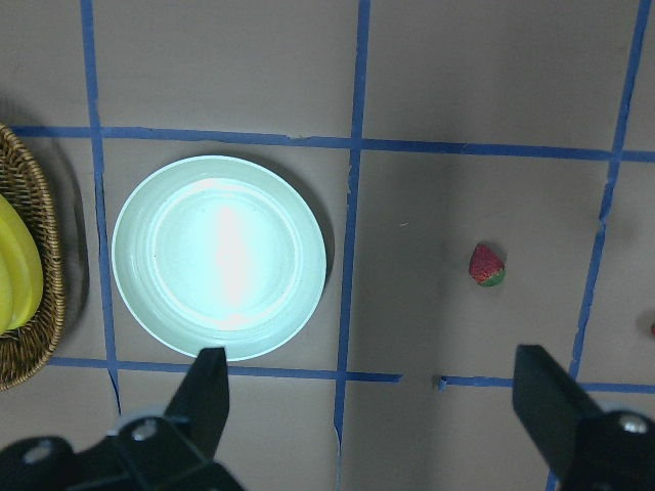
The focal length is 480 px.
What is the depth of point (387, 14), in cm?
40.9
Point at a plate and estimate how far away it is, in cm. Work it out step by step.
Position in the image: (219, 248)
Edge pixels: (112, 244), (326, 270)
Span in the image = √((326 - 112)² + (270 - 244)²) = 216 px
Physical span ≈ 19.9 cm
Distance from the camera = focal length · physical span / span in the image = 480 · 19.9 / 216 = 44.2 cm
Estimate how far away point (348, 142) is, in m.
0.436
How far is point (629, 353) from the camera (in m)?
0.488
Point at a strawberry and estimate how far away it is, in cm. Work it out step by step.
Position in the image: (485, 266)
Edge pixels: (473, 255), (499, 281)
Span in the image = √((499 - 473)² + (281 - 255)²) = 37 px
Physical span ≈ 3.5 cm
Distance from the camera = focal length · physical span / span in the image = 480 · 3.5 / 37 = 45.4 cm
